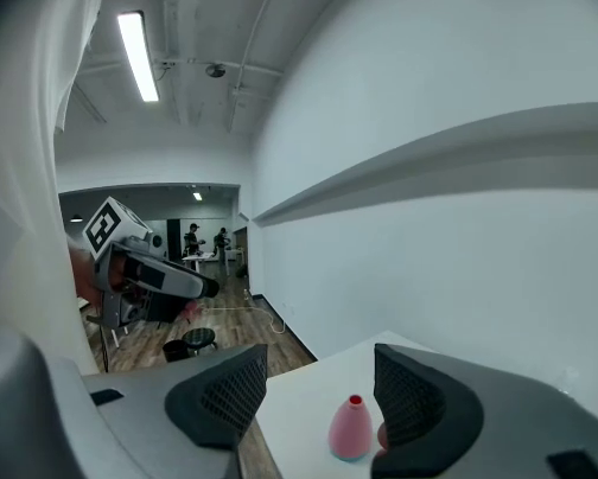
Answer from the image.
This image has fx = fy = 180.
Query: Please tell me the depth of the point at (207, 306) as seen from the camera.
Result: 291.2 centimeters, roughly.
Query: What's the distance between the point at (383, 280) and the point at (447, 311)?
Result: Looks like 32.8 centimeters.
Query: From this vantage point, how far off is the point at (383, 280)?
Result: Roughly 78.5 centimeters.
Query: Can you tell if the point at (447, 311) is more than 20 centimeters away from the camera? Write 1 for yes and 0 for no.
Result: 1
